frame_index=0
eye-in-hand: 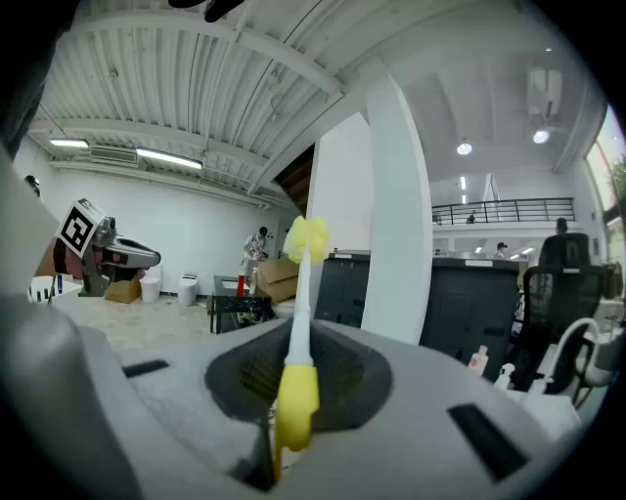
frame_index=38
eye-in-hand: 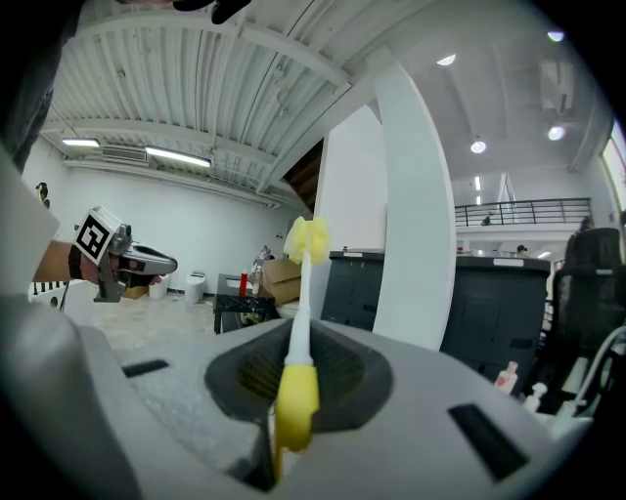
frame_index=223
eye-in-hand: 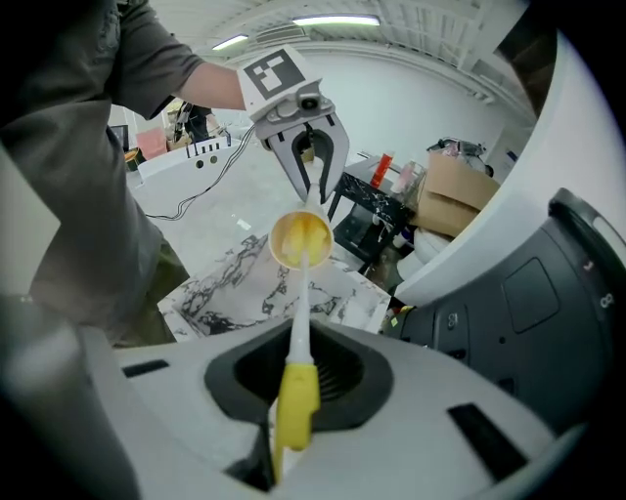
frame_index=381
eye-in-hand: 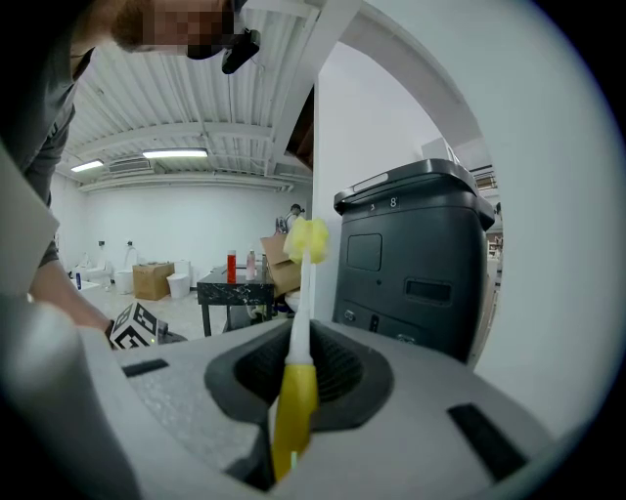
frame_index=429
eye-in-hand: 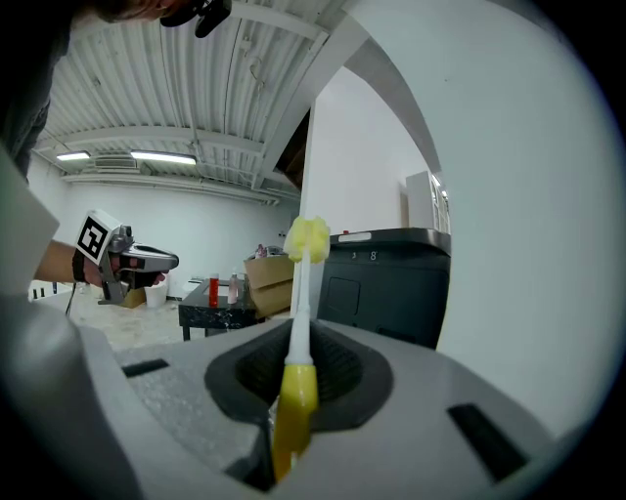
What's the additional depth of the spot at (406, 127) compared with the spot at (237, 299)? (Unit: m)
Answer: Around 0.93 m deeper.
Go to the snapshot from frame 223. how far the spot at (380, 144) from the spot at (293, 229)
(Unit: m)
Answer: I'd say 3.32 m.
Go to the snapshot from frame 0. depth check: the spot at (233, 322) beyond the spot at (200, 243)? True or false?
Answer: false
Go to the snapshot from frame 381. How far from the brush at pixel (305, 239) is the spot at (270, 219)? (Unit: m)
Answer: They're about 3.38 m apart.
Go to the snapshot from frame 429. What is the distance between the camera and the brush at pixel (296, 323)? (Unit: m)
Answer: Approximately 0.10 m.
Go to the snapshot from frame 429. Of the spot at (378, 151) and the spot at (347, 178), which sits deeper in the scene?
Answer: That would be the spot at (378, 151).
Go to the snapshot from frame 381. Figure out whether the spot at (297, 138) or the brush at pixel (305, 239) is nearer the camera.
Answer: The brush at pixel (305, 239) is nearer.
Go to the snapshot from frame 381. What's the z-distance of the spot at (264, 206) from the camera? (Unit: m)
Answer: Looks like 3.30 m.
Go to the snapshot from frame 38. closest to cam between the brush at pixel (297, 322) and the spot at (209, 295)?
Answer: The brush at pixel (297, 322) is in front.
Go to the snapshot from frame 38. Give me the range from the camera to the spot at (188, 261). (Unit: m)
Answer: Close to 2.76 m.
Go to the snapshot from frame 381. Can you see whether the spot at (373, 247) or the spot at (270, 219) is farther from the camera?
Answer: The spot at (270, 219) is further.
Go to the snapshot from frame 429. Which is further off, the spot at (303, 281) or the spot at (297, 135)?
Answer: The spot at (297, 135), by depth.
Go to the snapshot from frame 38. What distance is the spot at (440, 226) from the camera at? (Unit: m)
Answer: Maybe 0.33 m.
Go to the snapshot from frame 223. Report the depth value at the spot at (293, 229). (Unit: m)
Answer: Close to 0.17 m.
